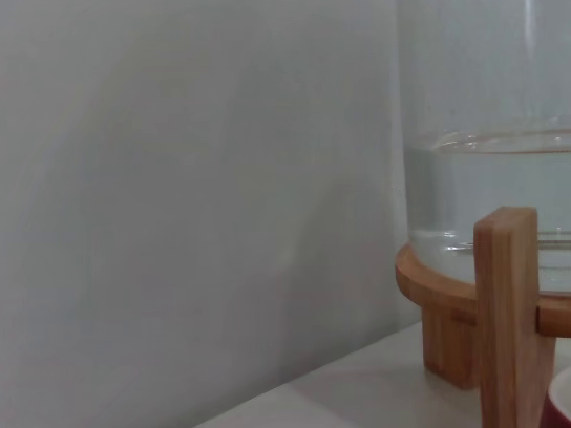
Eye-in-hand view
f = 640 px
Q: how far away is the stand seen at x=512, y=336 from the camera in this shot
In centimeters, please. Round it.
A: around 24 centimeters
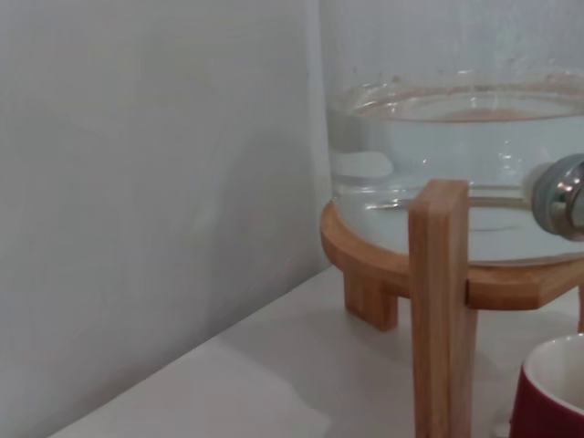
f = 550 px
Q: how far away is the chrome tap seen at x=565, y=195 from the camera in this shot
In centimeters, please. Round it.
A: around 20 centimeters
